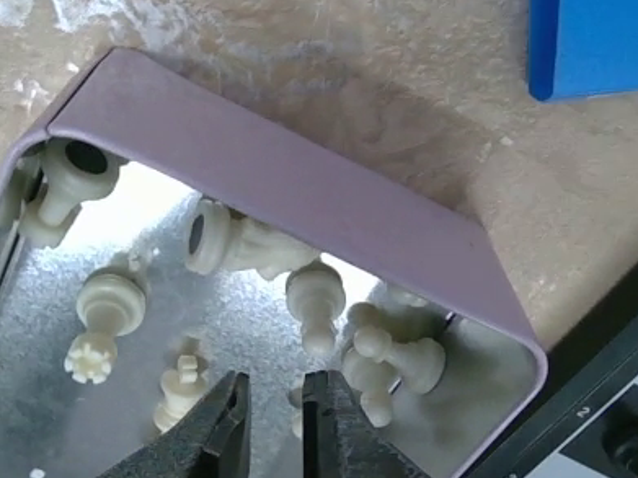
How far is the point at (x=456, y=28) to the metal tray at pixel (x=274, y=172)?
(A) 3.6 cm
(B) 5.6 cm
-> (B)
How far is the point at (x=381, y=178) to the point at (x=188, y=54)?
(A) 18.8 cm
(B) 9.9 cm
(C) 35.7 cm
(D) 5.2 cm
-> (D)
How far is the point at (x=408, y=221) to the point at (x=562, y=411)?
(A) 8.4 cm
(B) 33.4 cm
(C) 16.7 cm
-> (A)
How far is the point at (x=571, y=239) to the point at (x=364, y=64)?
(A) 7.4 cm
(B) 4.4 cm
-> (A)
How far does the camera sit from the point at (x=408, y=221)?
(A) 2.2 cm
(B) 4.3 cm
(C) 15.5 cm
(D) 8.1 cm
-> (C)
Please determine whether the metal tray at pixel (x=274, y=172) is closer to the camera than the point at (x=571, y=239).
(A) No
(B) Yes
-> (B)
